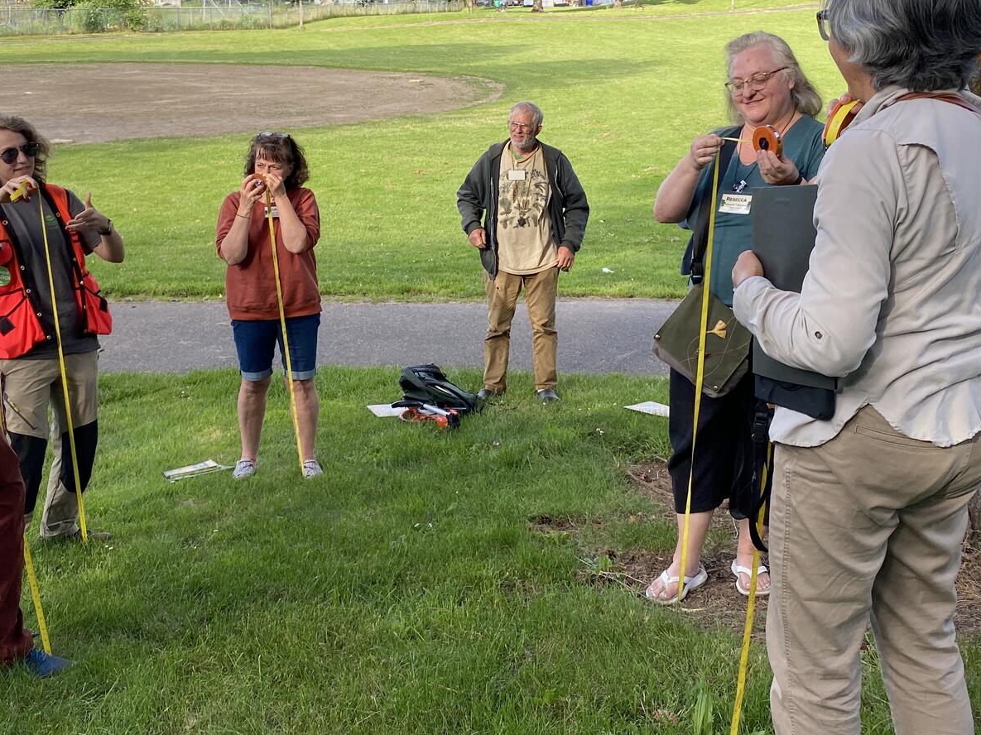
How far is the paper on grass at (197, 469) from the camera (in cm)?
593.8
